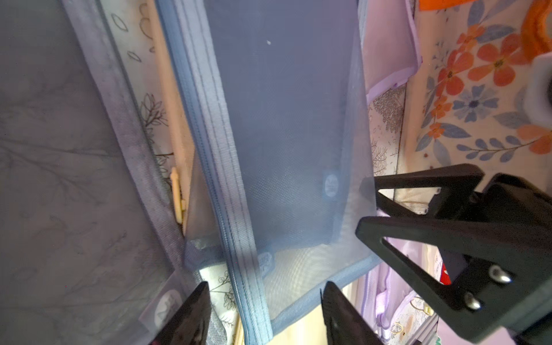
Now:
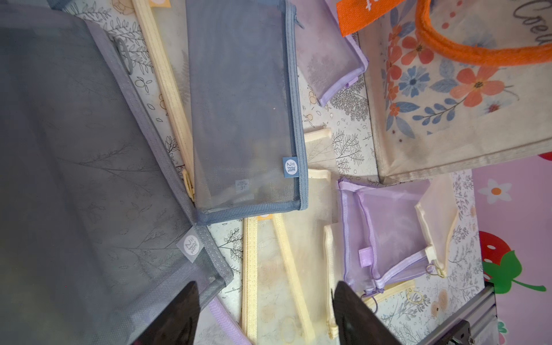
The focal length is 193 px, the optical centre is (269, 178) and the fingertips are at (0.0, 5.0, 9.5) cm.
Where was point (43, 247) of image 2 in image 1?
out of view
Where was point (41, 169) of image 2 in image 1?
out of view
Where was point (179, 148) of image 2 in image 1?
[167, 123]
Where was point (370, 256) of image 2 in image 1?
[384, 301]
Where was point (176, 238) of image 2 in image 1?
[139, 283]
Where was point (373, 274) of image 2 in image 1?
[382, 321]
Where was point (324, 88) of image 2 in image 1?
[372, 81]
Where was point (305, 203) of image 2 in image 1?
[338, 239]
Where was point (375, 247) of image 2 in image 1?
[389, 290]
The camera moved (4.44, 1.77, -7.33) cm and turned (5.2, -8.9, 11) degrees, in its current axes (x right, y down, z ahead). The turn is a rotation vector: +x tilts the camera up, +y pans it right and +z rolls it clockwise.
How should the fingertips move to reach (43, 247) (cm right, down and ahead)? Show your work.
Same point in image 1: out of view, so can't triangulate
Estimated depth ≈ 13.4 cm
Right of the camera ≈ -15.7 cm
Down from the camera ≈ 4.5 cm
From the fingertips = (right, down, depth) − fingertips = (-15.7, 4.5, 13.4) − (0.0, 5.0, 9.5) = (-15.7, -0.5, 3.9) cm
If I closed now, would that point be between the fingertips? no
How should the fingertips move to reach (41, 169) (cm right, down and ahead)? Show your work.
Same point in image 1: out of view, so can't triangulate
Estimated depth ≈ 13.7 cm
Right of the camera = (x − centre x) × depth / focal length = (41 − 269) × 13.7 / 193 = -16.2 cm
Down from the camera = (y − centre y) × depth / focal length = (169 − 178) × 13.7 / 193 = -0.6 cm
From the fingertips = (right, down, depth) − fingertips = (-16.2, -0.6, 13.7) − (0.0, 5.0, 9.5) = (-16.2, -5.6, 4.2) cm
If I closed now, would that point be between the fingertips? no
